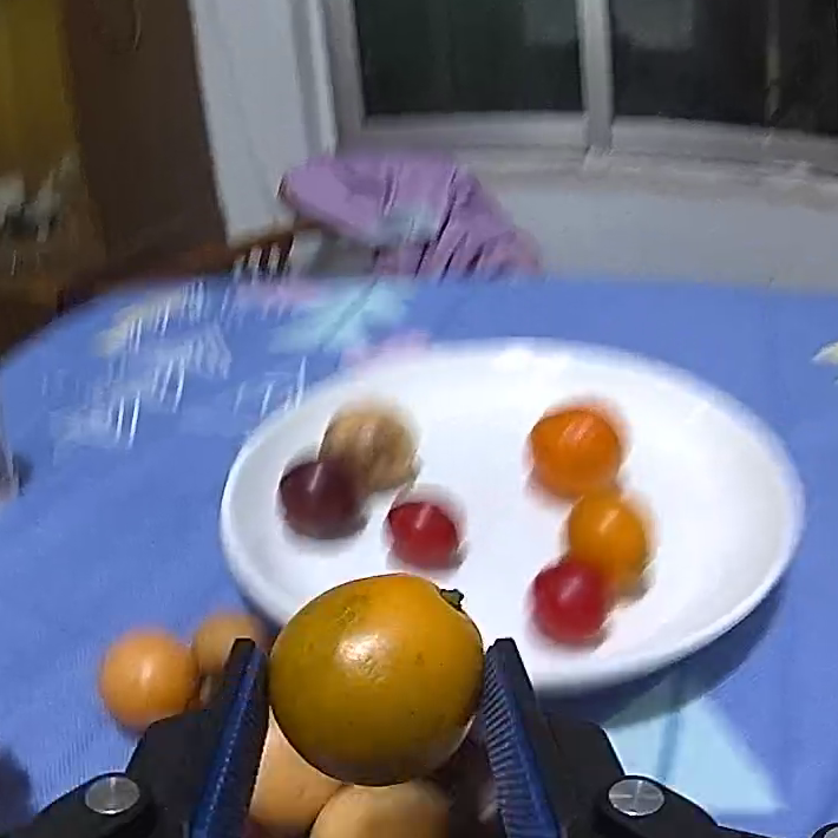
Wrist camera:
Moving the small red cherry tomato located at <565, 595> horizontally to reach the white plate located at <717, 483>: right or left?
right
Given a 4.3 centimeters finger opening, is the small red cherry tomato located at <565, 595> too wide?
No.
